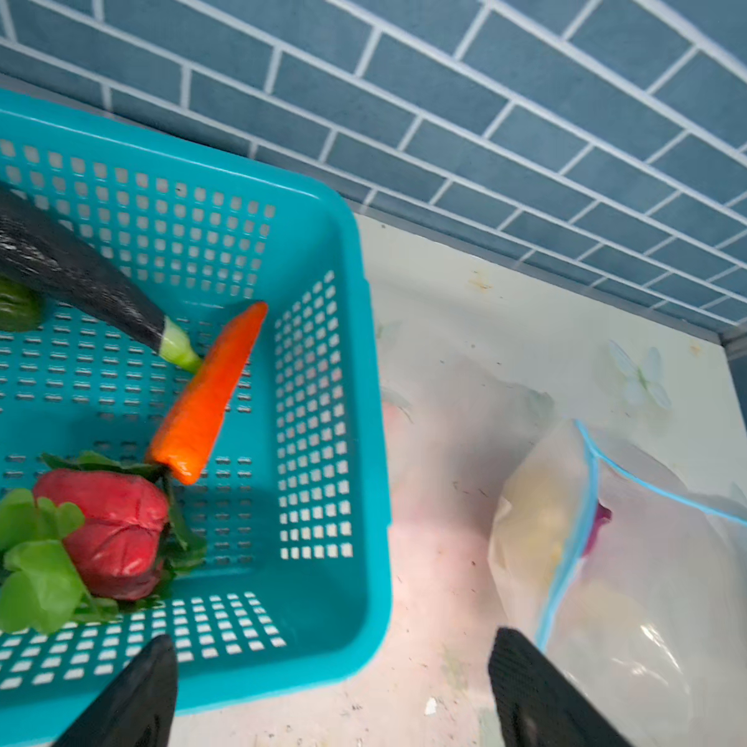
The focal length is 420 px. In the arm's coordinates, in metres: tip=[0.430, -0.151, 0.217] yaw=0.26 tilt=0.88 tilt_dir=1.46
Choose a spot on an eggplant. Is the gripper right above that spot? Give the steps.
Eggplant: at (29, 253)
Spot straight below the gripper: (213, 602)
Offset right in the image ≈ -0.114 m
Offset up in the image ≈ 0.167 m
Image right, in the arm's axes = (cos(yaw), sin(yaw)) = (cos(0.26), sin(0.26)) = (0.966, 0.257)
Image up, in the arm's axes = (-sin(yaw), cos(yaw)) = (-0.257, 0.966)
Move = offset right * image right + offset up * image up = -0.114 * (0.966, 0.257) + 0.167 * (-0.257, 0.966) = (-0.153, 0.132) m
Target = tip + move = (0.430, -0.151) + (-0.153, 0.132) = (0.277, -0.019) m
Distance to move = sqrt((-0.153)^2 + 0.132^2) = 0.202 m
Lined up (within 0.02 m)? 0.202 >= 0.02, so no
